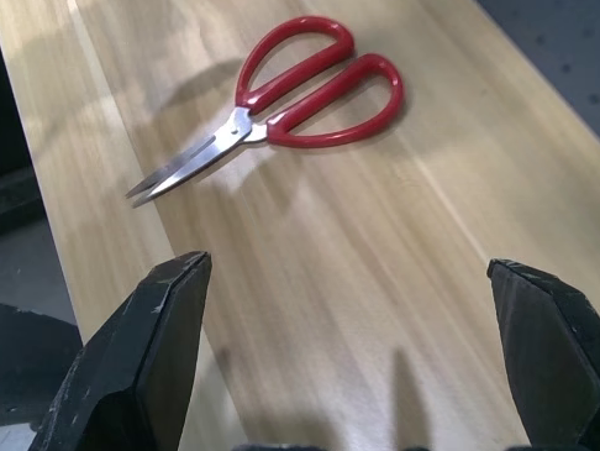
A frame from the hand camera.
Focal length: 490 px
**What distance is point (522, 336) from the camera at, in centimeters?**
approx. 10.4 centimetres

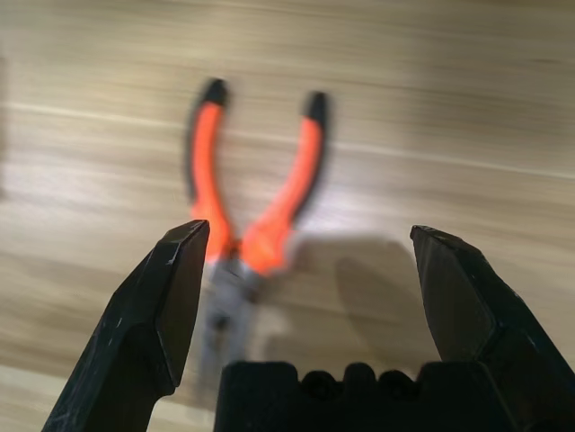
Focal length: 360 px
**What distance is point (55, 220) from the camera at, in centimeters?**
approx. 20.0 centimetres

